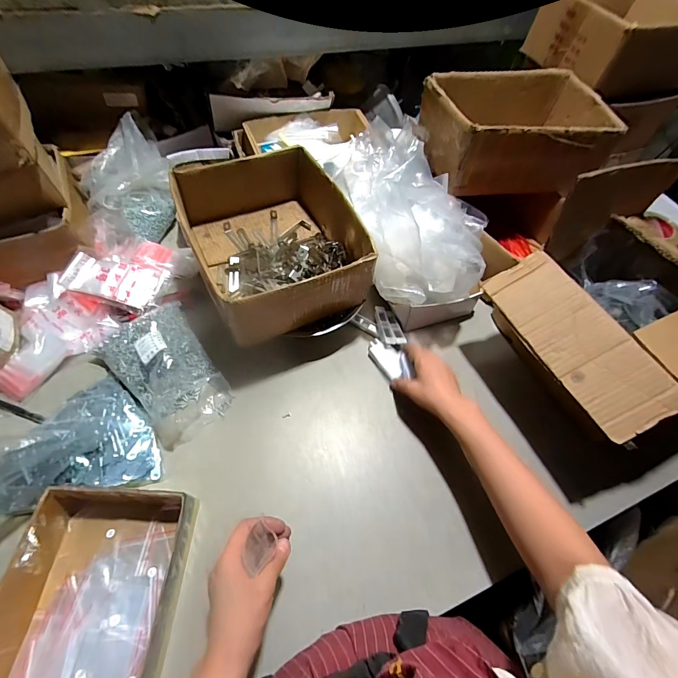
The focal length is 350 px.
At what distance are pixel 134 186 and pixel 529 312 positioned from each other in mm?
782

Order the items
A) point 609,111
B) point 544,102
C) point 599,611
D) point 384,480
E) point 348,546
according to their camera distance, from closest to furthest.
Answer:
1. point 599,611
2. point 348,546
3. point 384,480
4. point 609,111
5. point 544,102

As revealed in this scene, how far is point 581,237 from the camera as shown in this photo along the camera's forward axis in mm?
581

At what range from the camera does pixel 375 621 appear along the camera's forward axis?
391mm

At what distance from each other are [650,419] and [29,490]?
2.724ft

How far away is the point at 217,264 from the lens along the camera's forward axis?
0.641m

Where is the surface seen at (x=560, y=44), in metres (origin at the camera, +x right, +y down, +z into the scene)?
(0.471, -0.625, 0.742)

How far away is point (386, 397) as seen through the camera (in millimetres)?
617

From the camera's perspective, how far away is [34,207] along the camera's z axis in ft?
1.949

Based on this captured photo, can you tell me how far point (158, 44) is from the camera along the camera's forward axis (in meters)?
0.691

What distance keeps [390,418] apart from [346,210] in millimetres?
363

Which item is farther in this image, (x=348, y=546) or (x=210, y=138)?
(x=210, y=138)

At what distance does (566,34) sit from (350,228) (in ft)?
2.128

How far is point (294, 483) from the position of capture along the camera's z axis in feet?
1.772

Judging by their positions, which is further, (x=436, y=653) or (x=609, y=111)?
(x=609, y=111)

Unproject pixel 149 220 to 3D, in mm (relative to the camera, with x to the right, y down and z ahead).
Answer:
(-395, -249, 731)

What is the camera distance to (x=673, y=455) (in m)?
0.604

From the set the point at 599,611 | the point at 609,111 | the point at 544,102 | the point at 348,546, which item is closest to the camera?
the point at 599,611

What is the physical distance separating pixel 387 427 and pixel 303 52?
83.7 centimetres

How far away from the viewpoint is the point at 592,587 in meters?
0.318

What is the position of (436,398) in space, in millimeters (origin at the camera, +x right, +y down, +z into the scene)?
(144, 88, 516)

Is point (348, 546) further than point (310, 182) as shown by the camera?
No

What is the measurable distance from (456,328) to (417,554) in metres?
0.411
